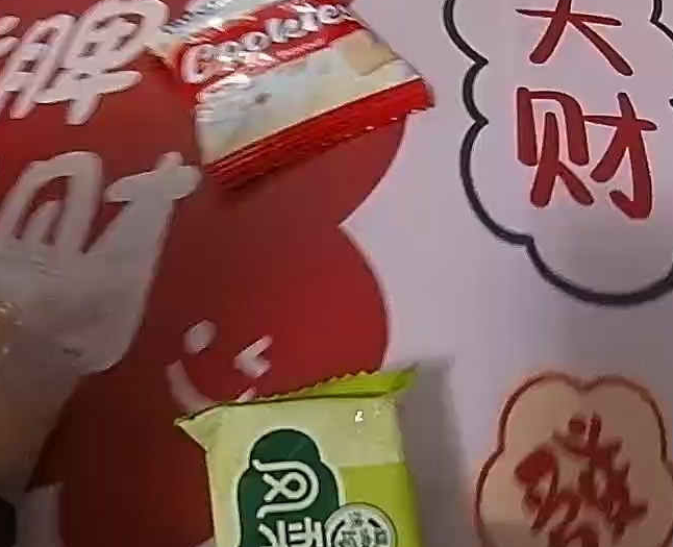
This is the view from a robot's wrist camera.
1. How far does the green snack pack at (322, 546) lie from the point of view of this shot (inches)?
4.0 in
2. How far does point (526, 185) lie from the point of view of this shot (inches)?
6.8 in
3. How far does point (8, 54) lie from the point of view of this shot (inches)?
9.6 in
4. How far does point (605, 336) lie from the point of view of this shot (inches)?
5.8 in
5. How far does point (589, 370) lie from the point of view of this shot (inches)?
5.7 in
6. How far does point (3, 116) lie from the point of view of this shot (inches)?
8.8 in
